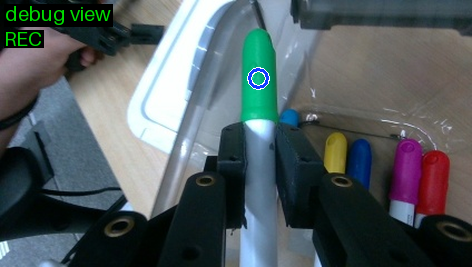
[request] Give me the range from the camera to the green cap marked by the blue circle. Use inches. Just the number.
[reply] 4.4
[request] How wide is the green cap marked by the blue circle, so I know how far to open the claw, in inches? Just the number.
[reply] 0.7
